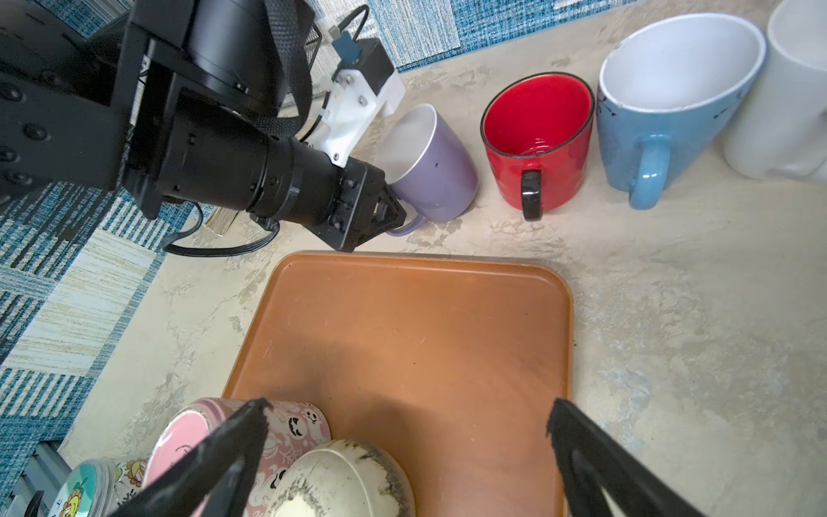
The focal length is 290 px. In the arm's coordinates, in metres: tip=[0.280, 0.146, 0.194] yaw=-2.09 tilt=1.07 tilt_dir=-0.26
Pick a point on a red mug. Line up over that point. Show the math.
Red mug: pixel (535, 124)
Where the gripper would land: (499, 432)
Error right in the image ~ 0.086 m
Error up in the image ~ 0.249 m
Image right, in the arm's axes = (cos(yaw), sin(yaw)) = (cos(-2.09), sin(-2.09)) = (-0.496, -0.868)
Image up, in the arm's axes = (-sin(yaw), cos(yaw)) = (0.868, -0.496)
Move = error right * image right + error up * image up = 0.086 * (-0.496, -0.868) + 0.249 * (0.868, -0.496) = (0.173, -0.198) m
Goal = tip + move = (0.280, 0.146) + (0.173, -0.198) = (0.453, -0.052) m
Length of the move = sqrt(0.173**2 + (-0.198)**2) = 0.263 m
Lined up to begin with (within 0.02 m)? 0.263 >= 0.02, so no
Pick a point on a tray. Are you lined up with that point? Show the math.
Tray: pixel (426, 349)
Where the gripper would land: (499, 432)
Error right in the image ~ -0.058 m
Error up in the image ~ 0.068 m
Image right, in the arm's axes = (cos(yaw), sin(yaw)) = (cos(-2.09), sin(-2.09)) = (-0.496, -0.868)
Image up, in the arm's axes = (-sin(yaw), cos(yaw)) = (0.868, -0.496)
Move = error right * image right + error up * image up = -0.058 * (-0.496, -0.868) + 0.068 * (0.868, -0.496) = (0.088, 0.017) m
Goal = tip + move = (0.280, 0.146) + (0.088, 0.017) = (0.368, 0.163) m
Length of the move = sqrt(0.088**2 + 0.017**2) = 0.090 m
Lined up (within 0.02 m)? 0.090 >= 0.02, so no
